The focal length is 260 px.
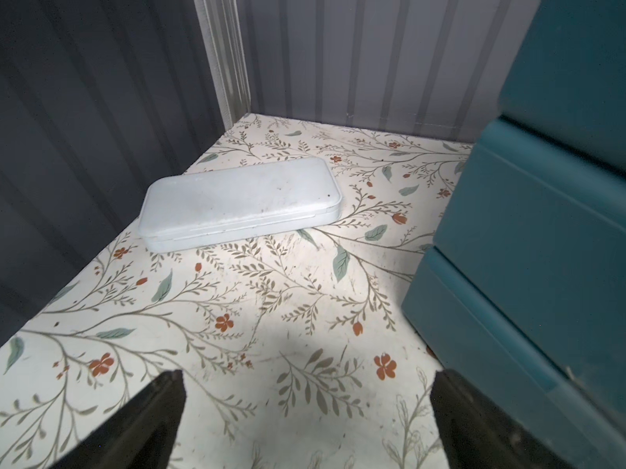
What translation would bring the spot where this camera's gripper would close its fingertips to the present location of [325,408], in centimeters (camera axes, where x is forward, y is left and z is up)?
(8.2, -1.2, -5.9)

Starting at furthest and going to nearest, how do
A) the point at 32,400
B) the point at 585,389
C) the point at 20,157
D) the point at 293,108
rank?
the point at 293,108, the point at 20,157, the point at 32,400, the point at 585,389

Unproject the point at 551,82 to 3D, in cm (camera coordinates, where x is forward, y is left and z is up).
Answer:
(8.9, -7.8, 4.7)

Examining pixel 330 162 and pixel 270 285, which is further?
pixel 330 162

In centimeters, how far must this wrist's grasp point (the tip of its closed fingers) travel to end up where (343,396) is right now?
10.5

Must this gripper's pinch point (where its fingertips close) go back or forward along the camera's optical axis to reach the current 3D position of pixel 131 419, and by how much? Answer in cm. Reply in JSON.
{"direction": "back", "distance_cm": 2.6}

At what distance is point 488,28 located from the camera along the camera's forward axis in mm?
337

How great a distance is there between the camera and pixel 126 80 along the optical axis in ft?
0.973

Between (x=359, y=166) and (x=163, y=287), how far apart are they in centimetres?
26.9

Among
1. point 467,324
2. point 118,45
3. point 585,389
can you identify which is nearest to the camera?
point 585,389

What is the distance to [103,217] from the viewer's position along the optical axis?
302 mm

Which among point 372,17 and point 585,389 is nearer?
point 585,389

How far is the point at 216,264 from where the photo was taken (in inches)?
9.96

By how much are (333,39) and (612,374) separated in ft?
1.454

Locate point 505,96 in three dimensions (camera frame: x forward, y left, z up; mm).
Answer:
(102, -73, 49)

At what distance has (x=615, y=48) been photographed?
0.245ft

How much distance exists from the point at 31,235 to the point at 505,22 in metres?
0.566

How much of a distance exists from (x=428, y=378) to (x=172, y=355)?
190mm

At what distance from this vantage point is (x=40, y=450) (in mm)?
160

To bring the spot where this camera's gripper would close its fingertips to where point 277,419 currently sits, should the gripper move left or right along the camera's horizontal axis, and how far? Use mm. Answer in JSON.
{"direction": "left", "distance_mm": 20}

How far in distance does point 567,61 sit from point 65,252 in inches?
15.54

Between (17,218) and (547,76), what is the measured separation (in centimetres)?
37.0

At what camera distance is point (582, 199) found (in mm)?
91

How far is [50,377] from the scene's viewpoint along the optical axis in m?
0.187

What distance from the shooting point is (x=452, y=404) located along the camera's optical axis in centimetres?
8.6

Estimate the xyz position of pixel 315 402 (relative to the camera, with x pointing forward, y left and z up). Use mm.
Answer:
(179, -1, -107)

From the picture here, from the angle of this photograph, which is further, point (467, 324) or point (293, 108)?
point (293, 108)
